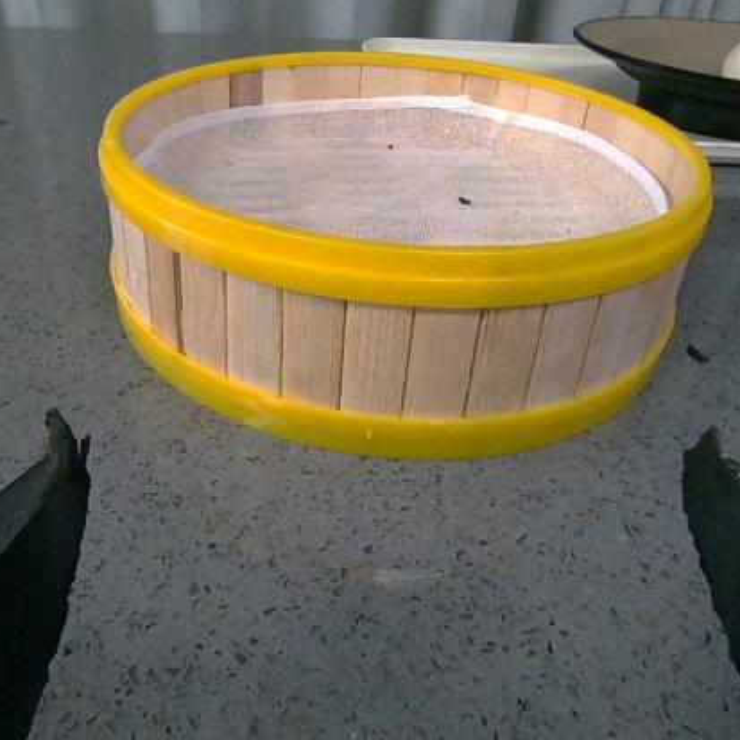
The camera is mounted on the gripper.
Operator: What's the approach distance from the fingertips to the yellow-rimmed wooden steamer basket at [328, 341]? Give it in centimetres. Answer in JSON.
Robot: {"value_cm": 8.6}
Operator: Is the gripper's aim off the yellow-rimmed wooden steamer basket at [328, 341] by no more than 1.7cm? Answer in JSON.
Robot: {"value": false}
